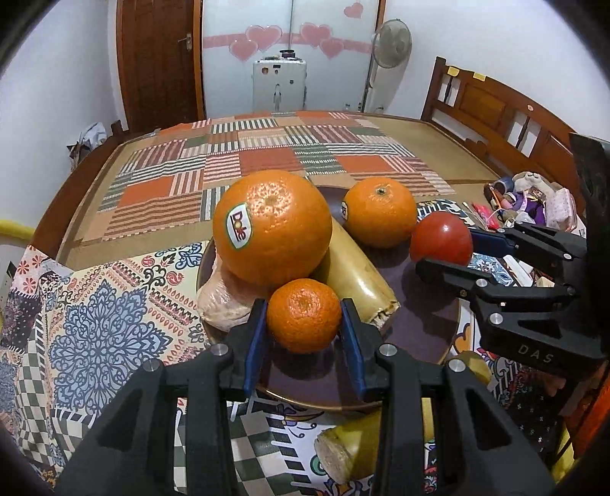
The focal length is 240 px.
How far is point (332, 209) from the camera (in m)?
0.22
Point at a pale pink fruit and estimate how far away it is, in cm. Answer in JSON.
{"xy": [221, 301], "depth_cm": 12.3}
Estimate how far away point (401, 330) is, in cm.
14.2
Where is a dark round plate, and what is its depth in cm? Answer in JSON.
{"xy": [419, 305], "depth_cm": 15.5}
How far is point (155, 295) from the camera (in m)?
0.16
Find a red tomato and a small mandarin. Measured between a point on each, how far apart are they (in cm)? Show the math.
Red tomato: pixel (440, 237), depth ≈ 13.0 cm
Small mandarin: pixel (304, 315), depth ≈ 10.2 cm
Difference across the image ≈ 9.3 cm
Depth difference = 13.0 − 10.2 = 2.8 cm
Distance = √(difference across the image² + depth difference²) = √(9.3² + 2.8²) = 9.7 cm
